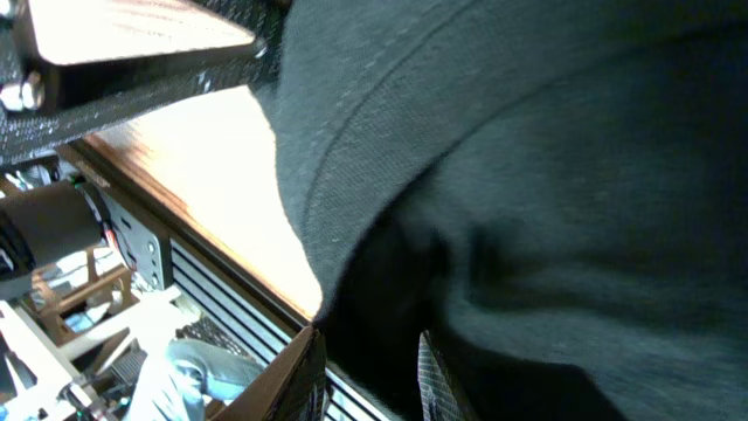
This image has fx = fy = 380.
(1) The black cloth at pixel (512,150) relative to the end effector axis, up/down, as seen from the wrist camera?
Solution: Up: 47mm
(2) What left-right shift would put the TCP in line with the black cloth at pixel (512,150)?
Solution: Right: 33mm
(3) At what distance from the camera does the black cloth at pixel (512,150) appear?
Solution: 87mm
